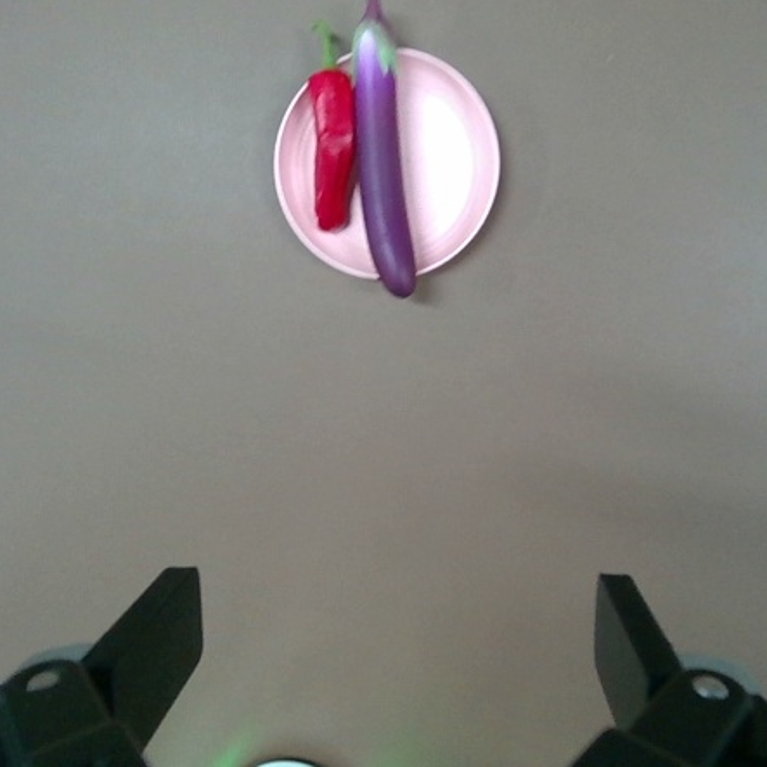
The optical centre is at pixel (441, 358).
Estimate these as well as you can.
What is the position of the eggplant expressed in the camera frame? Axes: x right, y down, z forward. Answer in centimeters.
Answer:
[-5.5, -25.1, 53.9]
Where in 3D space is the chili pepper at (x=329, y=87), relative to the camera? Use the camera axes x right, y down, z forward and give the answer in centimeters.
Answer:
[-9.3, -22.6, 55.6]
